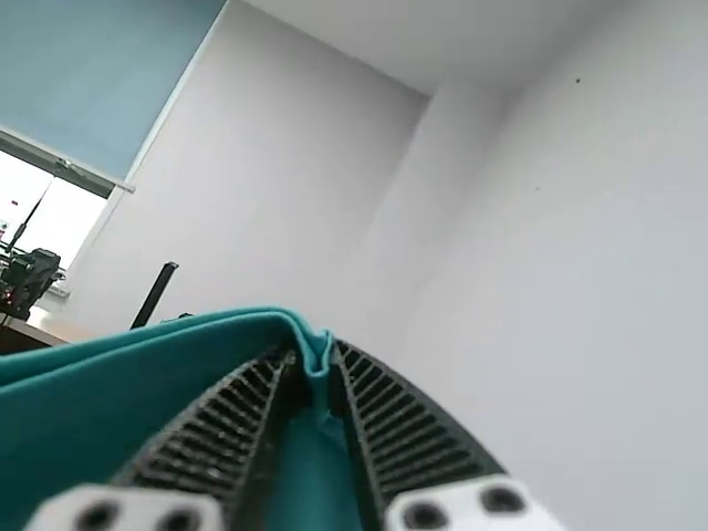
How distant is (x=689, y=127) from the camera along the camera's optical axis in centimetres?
94.8

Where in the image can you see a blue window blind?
(90, 66)

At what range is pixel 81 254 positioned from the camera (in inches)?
70.90

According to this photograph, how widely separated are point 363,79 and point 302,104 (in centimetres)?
27.6

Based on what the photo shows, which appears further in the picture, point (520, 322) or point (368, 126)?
point (368, 126)

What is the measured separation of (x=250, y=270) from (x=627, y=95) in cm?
128.3

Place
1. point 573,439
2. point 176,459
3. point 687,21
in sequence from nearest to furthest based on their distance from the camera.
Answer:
point 176,459
point 573,439
point 687,21

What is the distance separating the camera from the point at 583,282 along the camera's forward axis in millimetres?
1002

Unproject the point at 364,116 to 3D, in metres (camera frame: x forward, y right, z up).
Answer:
(2.014, 0.065, 0.568)

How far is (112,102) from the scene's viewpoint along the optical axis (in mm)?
1929

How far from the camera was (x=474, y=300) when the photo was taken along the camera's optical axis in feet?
4.486

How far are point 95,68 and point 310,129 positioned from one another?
2.820ft

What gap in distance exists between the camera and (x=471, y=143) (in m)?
1.867

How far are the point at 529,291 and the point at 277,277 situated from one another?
38.08 inches

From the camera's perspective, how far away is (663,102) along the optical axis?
3.475 feet

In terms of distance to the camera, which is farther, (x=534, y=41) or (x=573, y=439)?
(x=534, y=41)

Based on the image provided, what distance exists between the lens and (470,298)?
1384 millimetres

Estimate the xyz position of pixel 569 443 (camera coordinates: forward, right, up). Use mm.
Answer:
(836, 366, -306)
